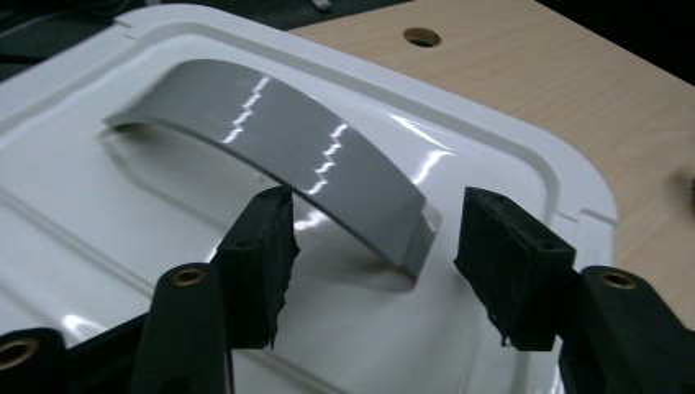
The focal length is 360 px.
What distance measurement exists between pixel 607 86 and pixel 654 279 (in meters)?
0.265

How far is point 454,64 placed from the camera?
426 mm

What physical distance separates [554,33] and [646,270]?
1.207 ft

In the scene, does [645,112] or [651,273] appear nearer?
[651,273]

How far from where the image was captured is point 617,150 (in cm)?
36.1

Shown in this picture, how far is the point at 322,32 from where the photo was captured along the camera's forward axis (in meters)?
0.443

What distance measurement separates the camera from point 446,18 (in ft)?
1.621

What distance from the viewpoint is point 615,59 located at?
0.471 m

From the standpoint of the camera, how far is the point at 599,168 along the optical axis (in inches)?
13.46

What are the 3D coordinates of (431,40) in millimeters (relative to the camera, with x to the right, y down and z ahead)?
(111, -207, 469)

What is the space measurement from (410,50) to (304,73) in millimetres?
202

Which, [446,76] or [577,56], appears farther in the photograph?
[577,56]

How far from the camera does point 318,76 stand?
0.945 feet

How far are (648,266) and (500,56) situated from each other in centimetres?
29.1

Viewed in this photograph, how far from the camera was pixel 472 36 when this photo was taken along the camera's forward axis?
1.547ft

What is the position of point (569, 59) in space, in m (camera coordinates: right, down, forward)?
(0.289, -0.179, 0.460)

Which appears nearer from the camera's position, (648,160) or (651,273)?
(651,273)

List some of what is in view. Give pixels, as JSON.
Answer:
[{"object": "grey lid handle", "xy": [312, 164]}]
